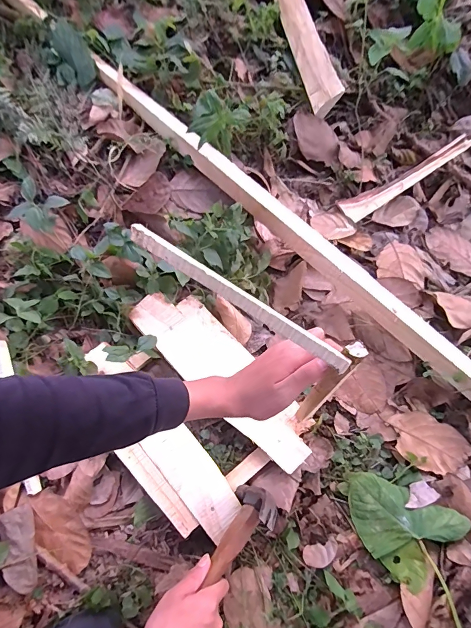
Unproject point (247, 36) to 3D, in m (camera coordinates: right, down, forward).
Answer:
(0.019, -0.505, 0.807)

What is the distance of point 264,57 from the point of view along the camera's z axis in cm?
79.6

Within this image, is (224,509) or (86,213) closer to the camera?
(224,509)

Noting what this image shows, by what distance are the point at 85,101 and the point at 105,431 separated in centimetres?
62.8

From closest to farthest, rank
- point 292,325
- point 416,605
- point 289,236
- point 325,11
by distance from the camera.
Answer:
point 292,325
point 416,605
point 289,236
point 325,11

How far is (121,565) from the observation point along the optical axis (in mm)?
460

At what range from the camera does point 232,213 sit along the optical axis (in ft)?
2.02

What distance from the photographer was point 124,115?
71.3cm

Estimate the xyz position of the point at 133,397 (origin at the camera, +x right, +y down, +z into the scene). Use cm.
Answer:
(-9.8, 8.3, 34.2)

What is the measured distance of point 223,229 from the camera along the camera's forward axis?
60.4 cm

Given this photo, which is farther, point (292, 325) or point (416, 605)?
point (416, 605)

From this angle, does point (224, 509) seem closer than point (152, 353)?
Yes

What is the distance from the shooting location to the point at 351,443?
0.56 metres

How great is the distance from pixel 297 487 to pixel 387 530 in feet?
0.45

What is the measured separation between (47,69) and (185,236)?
0.39 metres

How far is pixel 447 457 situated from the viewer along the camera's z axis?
0.53 metres

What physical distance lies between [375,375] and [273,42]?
25.55 inches

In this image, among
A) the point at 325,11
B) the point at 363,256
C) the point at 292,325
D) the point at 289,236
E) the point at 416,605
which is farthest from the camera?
the point at 325,11

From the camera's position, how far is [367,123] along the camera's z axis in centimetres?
77.8

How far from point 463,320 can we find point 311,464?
1.141 ft

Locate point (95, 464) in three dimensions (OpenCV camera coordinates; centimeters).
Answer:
(-20.8, 22.6, 51.1)

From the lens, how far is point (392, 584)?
458mm

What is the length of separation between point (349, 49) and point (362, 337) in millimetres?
596
